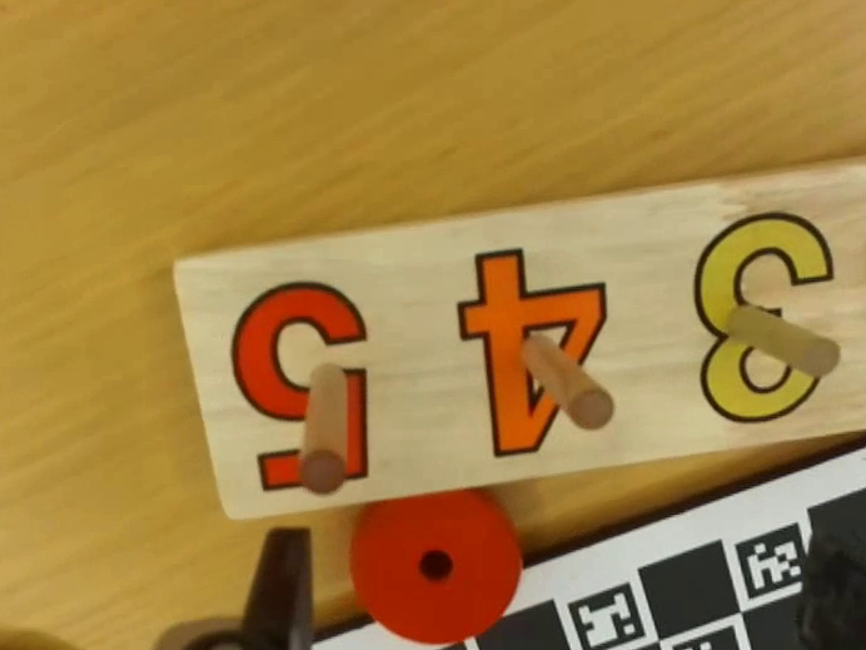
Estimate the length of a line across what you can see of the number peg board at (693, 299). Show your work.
Real span ≈ 5.4 cm
Edges: (677, 186), (715, 451)
Span in the image = √((715 − 677)² + (451 − 186)²) = 268 px
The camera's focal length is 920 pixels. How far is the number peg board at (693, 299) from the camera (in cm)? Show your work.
Depth = focal length × real span / span in the image = 920 × 5.4 / 268 = 18.5 cm
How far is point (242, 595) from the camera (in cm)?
20.9
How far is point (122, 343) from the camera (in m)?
0.185
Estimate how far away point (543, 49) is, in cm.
17.2
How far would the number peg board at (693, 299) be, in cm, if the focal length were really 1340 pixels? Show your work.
Depth = focal length × real span / span in the image = 1340 × 5.4 / 268 = 27.0 cm
